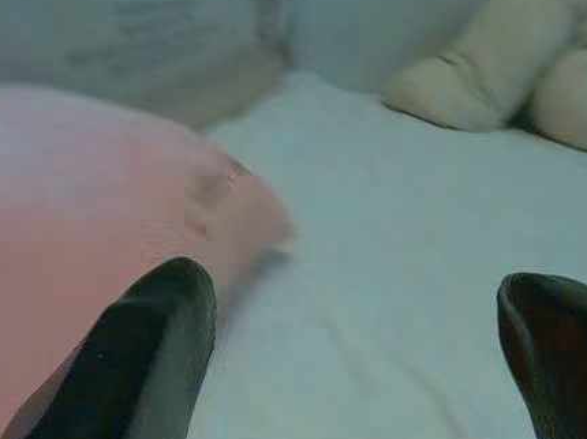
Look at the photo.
How far is the plush toy at (520, 49) located from the pillow at (29, 216)?
Answer:
~97.2 cm
Need to know the nearer one: the plush toy at (520, 49) or the pillow at (29, 216).
Answer:
the pillow
Would you say the point at (56, 157) or the point at (88, 56) is farther from the camera?
Answer:
the point at (88, 56)
Which is nearer in depth, the point at (366, 378) or the point at (496, 246)?
Answer:
the point at (366, 378)
Which one is more distant from the lens: the point at (103, 349) or the point at (340, 376)?
Answer:
the point at (340, 376)
Checking: how far is the point at (452, 139) from my camera right now?
Answer:
~91.4 cm
how far apart the point at (496, 246) and the point at (366, 378)
Answer:
~29.0 cm
Tell me the distance between the point at (88, 56) and the point at (103, 349).
Answer:
~56.0 cm
